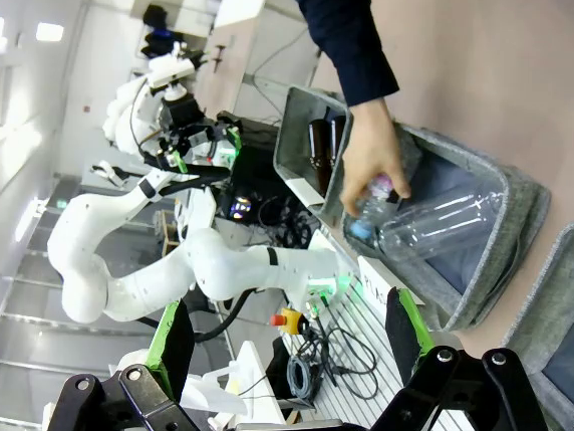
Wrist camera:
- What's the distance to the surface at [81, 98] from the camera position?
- roughly 455 centimetres
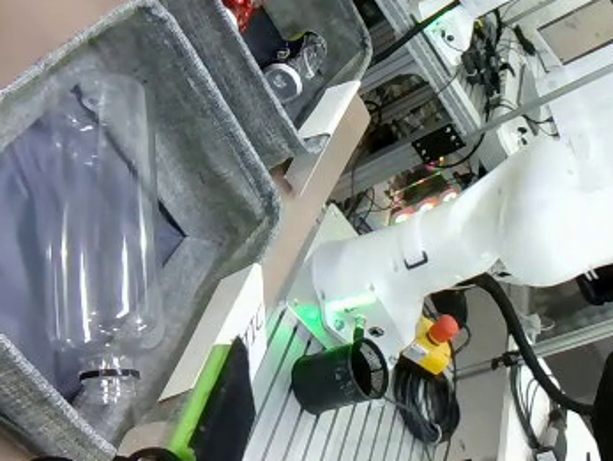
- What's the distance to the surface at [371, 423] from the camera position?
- roughly 94 centimetres
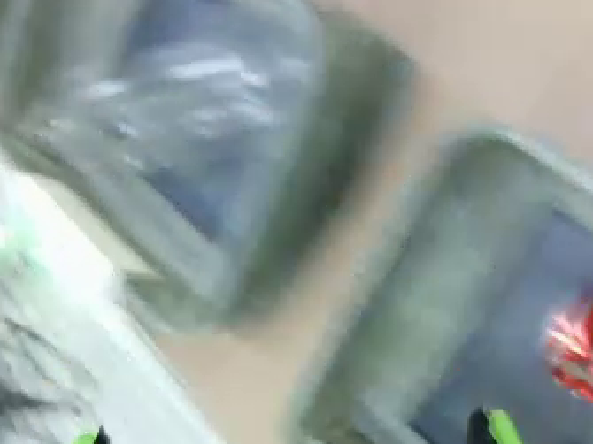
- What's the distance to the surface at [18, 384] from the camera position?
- roughly 83 centimetres
